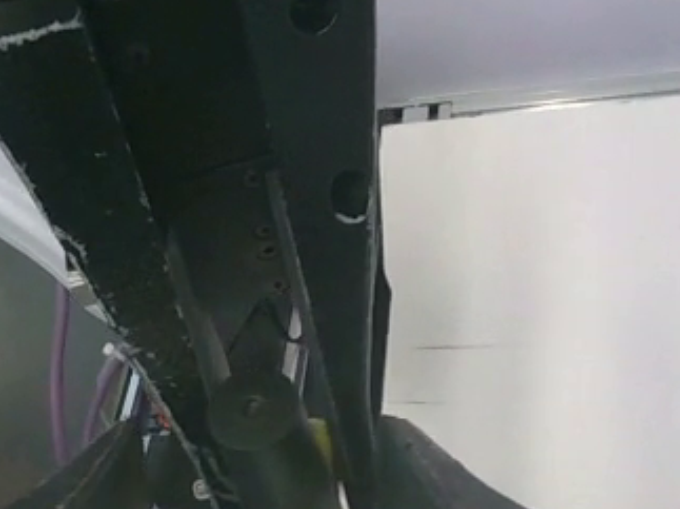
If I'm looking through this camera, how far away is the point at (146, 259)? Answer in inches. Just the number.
5.7
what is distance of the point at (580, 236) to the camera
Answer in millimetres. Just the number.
575
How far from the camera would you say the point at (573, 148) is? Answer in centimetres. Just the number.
62.3
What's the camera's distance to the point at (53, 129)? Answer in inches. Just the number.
5.2
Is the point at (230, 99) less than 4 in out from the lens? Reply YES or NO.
NO
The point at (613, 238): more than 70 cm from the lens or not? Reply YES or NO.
NO
